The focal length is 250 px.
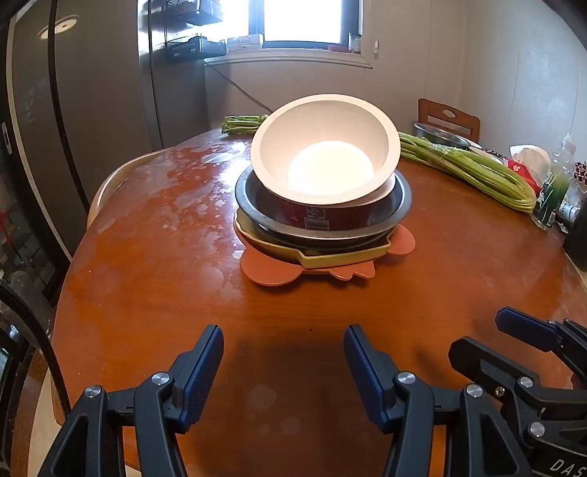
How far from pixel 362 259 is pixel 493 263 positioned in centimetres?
21.1

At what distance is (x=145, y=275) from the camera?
201 millimetres

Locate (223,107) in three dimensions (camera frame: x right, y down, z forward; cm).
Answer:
(-39.3, -76.8, 124.9)

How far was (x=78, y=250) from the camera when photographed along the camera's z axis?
22.6 cm

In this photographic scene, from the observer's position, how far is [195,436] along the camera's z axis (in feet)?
0.337

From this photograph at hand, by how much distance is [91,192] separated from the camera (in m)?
0.832

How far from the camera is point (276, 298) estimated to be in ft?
0.625

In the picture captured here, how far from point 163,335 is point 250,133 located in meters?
0.526

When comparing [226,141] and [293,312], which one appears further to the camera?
[226,141]

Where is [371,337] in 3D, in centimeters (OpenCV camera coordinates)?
(5.8, 7.1, 16.5)

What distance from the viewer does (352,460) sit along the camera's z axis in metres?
0.096

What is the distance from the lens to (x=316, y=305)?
0.186m

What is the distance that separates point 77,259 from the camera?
0.698 feet

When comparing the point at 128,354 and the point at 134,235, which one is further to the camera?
the point at 134,235

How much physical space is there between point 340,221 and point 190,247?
15.3 centimetres

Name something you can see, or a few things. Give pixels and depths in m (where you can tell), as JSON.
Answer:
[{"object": "pink plate", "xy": [268, 272], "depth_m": 0.175}, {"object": "fridge", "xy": [99, 85]}, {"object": "yellow tray", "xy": [340, 258], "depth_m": 0.174}, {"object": "metal bowl", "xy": [441, 135]}, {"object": "round wooden table", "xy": [167, 266], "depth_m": 0.212}]

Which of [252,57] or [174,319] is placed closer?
[174,319]

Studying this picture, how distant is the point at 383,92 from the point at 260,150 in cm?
139.2
